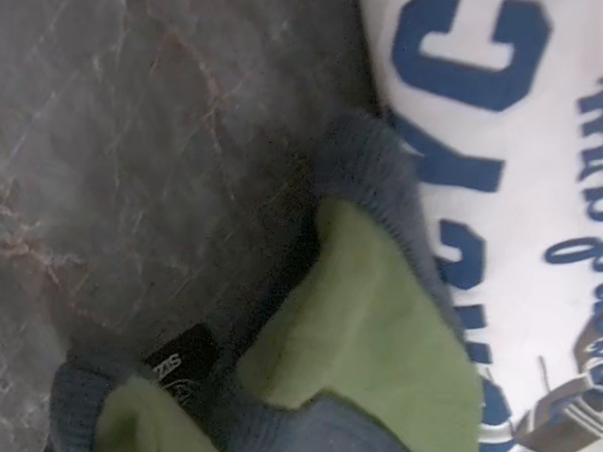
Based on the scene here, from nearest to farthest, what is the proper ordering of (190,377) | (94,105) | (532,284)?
(94,105), (190,377), (532,284)

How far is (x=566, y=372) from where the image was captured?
176mm

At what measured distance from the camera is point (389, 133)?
13.7cm

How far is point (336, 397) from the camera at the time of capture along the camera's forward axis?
0.467ft

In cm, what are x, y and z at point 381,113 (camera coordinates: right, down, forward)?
(1.6, -2.3, 14.7)

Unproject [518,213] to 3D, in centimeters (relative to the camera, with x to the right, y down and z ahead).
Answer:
(4.5, -0.1, 14.9)

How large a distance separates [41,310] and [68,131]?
0.117ft

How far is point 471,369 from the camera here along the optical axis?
163 millimetres

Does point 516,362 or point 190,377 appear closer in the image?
point 190,377

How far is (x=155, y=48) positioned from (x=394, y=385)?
93mm

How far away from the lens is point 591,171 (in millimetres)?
151

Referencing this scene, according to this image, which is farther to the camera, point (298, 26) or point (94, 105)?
point (298, 26)

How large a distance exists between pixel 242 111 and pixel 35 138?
0.05 meters

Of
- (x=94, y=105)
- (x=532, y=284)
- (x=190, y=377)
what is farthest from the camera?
(x=532, y=284)

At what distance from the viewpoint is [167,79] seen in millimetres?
122

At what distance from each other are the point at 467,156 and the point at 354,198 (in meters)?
0.03

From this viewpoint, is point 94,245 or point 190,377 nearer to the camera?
point 94,245

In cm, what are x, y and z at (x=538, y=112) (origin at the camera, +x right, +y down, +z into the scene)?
(4.5, -2.0, 14.0)

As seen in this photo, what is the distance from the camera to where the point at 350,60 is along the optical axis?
15.3 cm

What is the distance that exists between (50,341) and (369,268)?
0.07 metres

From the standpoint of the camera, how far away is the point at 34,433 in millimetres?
116

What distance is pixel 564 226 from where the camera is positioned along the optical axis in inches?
6.08

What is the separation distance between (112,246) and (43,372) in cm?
3.1
